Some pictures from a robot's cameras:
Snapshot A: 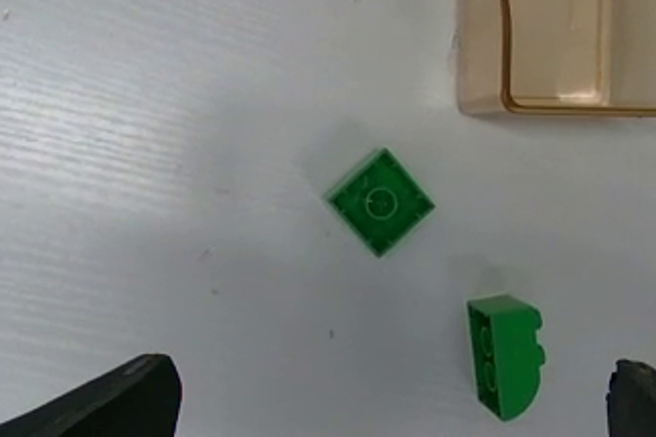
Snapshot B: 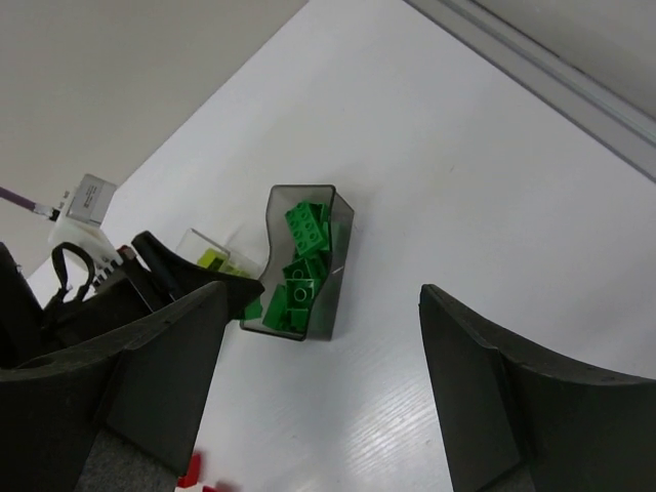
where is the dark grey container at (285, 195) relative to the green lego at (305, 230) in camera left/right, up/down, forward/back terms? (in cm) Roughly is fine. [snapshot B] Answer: 2 to the left; 4 up; 2 forward
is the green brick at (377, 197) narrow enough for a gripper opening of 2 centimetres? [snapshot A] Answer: No
